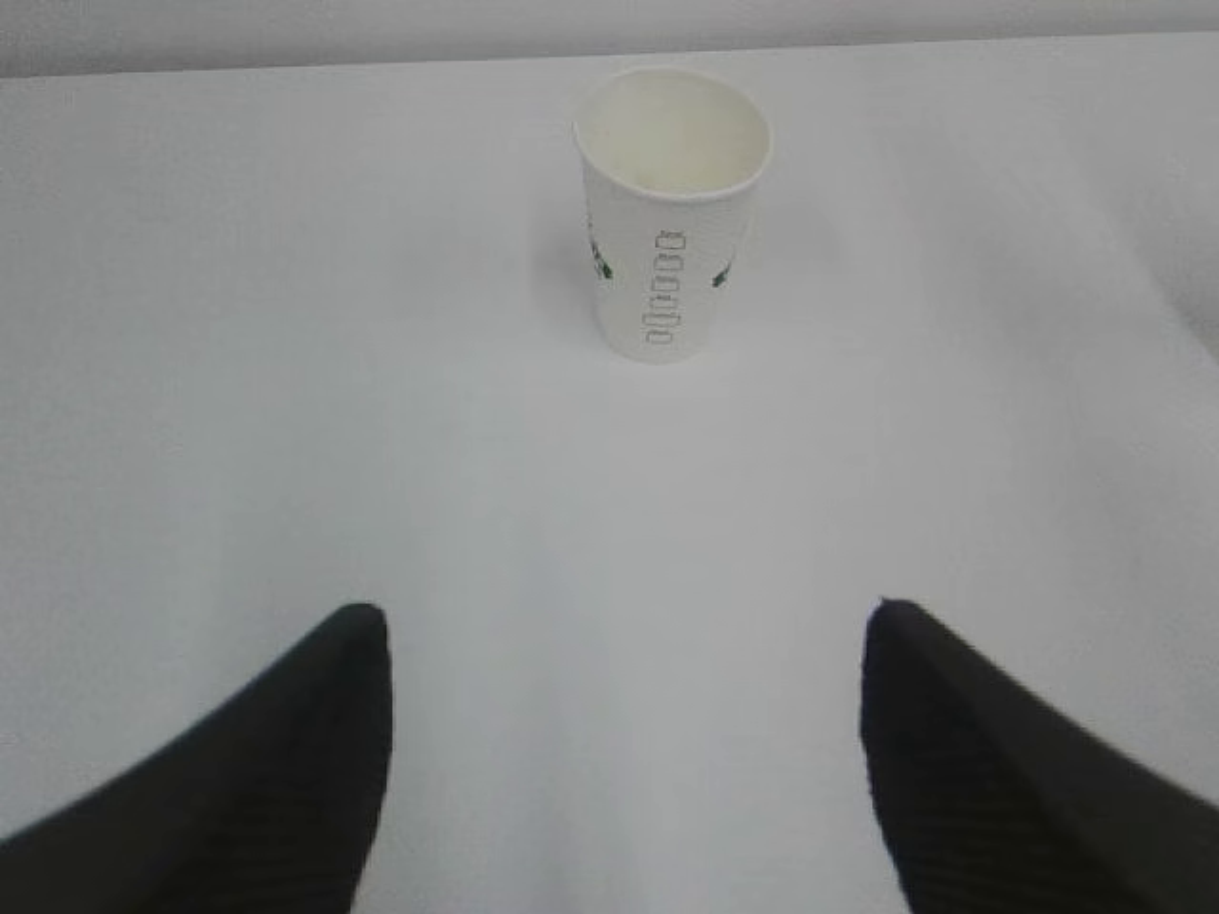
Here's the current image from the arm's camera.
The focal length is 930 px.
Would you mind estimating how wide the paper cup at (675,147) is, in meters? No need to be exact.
0.07 m.
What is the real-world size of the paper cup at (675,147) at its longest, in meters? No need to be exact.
0.13 m.
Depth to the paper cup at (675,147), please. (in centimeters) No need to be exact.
44 cm.
